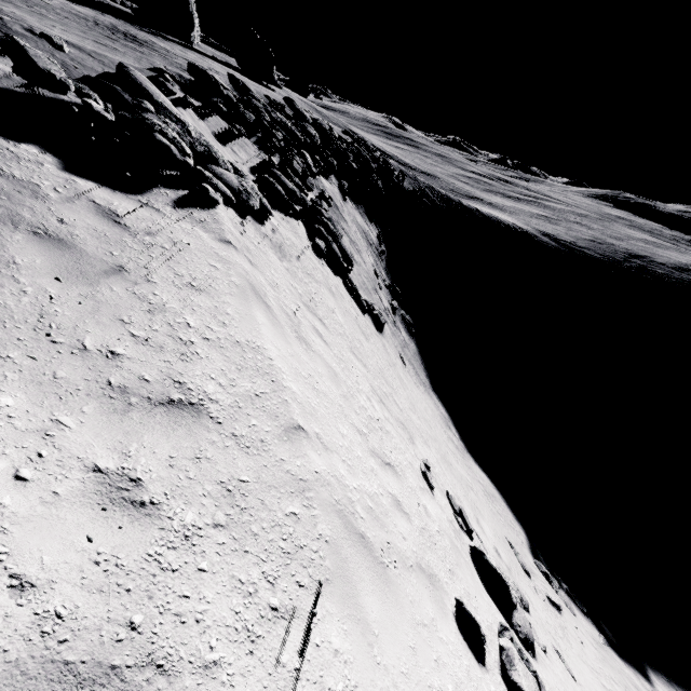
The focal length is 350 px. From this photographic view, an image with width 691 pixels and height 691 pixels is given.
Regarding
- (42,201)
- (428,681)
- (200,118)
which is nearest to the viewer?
(428,681)

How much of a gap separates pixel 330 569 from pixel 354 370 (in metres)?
6.22

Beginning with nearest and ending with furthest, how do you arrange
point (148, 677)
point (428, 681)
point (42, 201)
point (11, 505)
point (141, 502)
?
1. point (148, 677)
2. point (11, 505)
3. point (141, 502)
4. point (428, 681)
5. point (42, 201)

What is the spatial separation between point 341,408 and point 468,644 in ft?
13.3

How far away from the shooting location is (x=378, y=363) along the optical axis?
13.4 m

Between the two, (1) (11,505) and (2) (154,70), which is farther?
(2) (154,70)

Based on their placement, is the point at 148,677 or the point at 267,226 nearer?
the point at 148,677

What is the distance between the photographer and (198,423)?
11.9 ft

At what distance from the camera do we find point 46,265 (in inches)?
149

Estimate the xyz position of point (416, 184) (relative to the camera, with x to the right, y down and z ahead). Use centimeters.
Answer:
(829, -1892, 4050)

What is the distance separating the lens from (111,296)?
13.3ft

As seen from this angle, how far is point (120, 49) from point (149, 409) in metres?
17.7

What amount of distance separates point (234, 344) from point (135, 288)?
4.56ft

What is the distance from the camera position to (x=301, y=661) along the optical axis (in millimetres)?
2654

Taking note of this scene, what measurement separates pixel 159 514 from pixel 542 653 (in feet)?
40.0

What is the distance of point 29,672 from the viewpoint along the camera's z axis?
1.75 metres

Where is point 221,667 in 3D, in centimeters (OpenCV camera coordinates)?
(-82, 214, 229)

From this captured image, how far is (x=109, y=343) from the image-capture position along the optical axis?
3600 millimetres

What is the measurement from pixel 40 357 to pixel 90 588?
202 cm

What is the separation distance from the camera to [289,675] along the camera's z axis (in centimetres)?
253

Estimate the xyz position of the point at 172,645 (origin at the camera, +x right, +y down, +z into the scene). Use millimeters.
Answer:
(-1109, 1917, 2211)

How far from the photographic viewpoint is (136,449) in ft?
10.0

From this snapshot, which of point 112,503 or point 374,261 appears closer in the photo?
point 112,503
